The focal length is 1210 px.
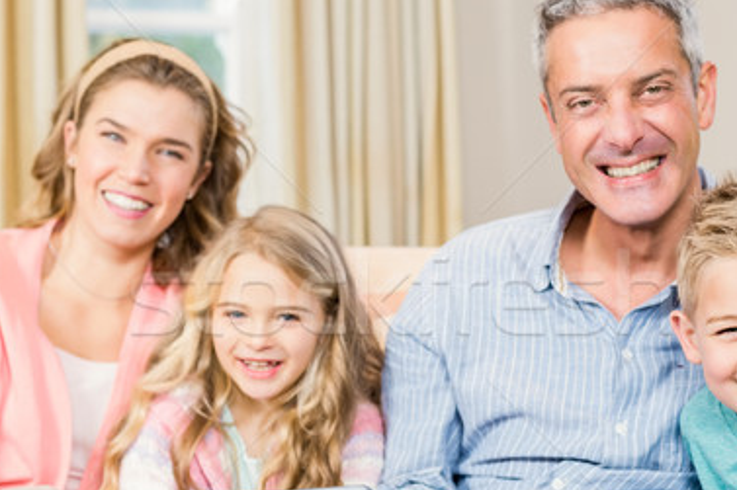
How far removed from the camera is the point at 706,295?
49.8 inches

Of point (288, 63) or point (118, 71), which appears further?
point (288, 63)

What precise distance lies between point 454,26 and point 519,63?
0.20 m

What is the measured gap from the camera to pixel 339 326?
66.3 inches

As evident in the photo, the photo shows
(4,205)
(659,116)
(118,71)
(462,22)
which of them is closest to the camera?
(659,116)

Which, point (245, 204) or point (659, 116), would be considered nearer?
point (659, 116)

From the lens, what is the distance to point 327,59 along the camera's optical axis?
2.90m

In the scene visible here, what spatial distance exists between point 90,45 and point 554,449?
73.4 inches

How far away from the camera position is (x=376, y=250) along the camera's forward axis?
1.94 metres

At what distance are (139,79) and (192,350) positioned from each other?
1.38 ft

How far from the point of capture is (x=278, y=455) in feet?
5.20

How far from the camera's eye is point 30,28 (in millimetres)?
2584

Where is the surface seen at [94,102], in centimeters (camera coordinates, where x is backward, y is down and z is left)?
(-181, -21, 41)

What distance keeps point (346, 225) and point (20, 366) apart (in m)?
1.35

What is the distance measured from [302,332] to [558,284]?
13.9 inches

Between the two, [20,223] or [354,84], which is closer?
[20,223]

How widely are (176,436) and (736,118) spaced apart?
1.67m

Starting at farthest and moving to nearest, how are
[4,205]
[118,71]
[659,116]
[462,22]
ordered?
[462,22]
[4,205]
[118,71]
[659,116]

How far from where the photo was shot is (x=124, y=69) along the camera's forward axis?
1810 mm

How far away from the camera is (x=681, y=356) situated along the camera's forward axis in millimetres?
1449

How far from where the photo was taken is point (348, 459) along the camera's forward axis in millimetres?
1613

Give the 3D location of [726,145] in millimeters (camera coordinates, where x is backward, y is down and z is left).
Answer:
(-2749, -228, -817)

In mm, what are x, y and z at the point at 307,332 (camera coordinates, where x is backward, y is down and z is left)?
(-1643, 120, 82)
